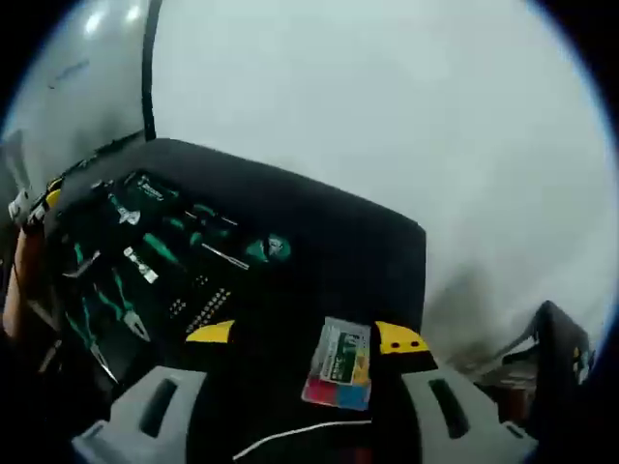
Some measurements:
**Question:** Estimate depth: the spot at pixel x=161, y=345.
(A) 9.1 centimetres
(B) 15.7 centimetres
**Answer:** B

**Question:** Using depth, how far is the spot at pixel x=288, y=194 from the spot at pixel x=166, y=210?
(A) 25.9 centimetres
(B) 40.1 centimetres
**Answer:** A

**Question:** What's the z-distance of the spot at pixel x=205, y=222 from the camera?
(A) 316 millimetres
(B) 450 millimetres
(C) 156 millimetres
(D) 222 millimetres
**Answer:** A

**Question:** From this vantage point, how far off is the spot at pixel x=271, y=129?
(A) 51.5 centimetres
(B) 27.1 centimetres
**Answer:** A

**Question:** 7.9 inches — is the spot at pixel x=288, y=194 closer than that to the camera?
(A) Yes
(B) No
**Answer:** B

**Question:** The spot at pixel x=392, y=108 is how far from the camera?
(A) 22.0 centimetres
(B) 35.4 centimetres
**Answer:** B

